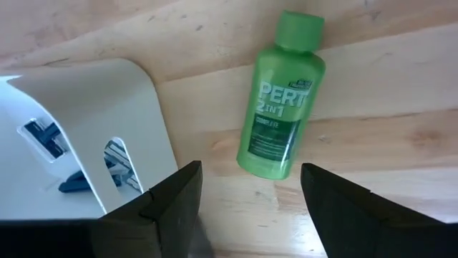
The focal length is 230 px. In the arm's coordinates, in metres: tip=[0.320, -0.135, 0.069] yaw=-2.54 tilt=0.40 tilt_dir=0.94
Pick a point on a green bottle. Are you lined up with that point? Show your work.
Green bottle: at (281, 96)
Going straight down, the gripper lands at: (268, 140)
Error right in the image: about 0.005 m
Error up in the image: about 0.027 m
Image right, in the arm's axes = (cos(yaw), sin(yaw)) = (cos(-2.54), sin(-2.54)) = (-0.824, -0.566)
Image up, in the arm's axes = (-sin(yaw), cos(yaw)) = (0.566, -0.824)
Move = error right * image right + error up * image up = 0.005 * (-0.824, -0.566) + 0.027 * (0.566, -0.824) = (0.011, -0.025) m
Target = tip + move = (0.320, -0.135) + (0.011, -0.025) = (0.331, -0.160) m
Distance to move = sqrt(0.011^2 + (-0.025)^2) = 0.027 m
Lined up (within 0.02 m)? 0.027 >= 0.02, so no
